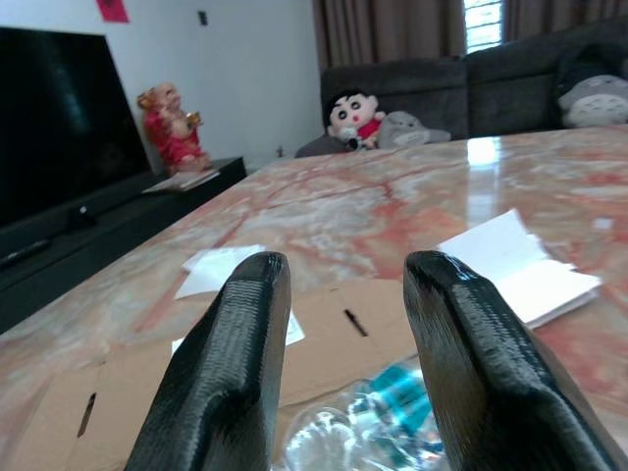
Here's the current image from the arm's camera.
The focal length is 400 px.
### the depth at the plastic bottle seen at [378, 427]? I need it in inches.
8.8 in or so.

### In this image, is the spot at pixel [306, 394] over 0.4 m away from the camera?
No

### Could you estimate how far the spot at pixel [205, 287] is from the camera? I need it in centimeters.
It's 43.0 cm away.

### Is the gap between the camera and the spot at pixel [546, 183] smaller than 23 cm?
No

